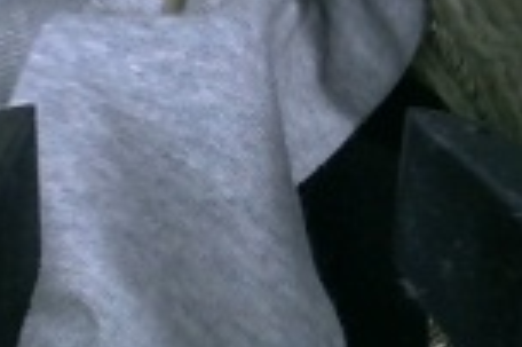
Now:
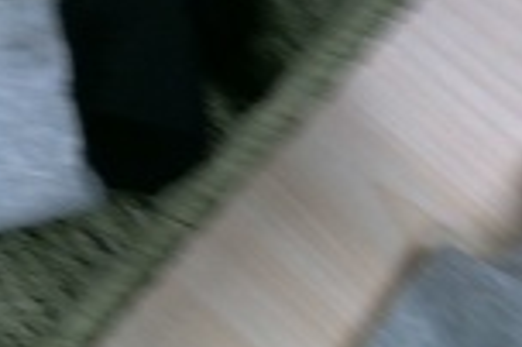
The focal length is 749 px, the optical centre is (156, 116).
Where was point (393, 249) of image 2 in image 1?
out of view
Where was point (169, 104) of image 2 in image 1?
out of view
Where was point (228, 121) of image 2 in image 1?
hidden
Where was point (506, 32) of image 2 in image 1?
out of view
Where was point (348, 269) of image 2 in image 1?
out of view
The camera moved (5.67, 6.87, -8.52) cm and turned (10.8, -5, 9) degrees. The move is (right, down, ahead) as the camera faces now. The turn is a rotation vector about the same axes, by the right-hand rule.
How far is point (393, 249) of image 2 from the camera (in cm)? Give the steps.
Match in image 1: out of view, so can't triangulate
Estimated depth ~ 25.7 cm
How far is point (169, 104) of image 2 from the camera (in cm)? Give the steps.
Match in image 1: out of view, so can't triangulate
Estimated depth ~ 21.7 cm
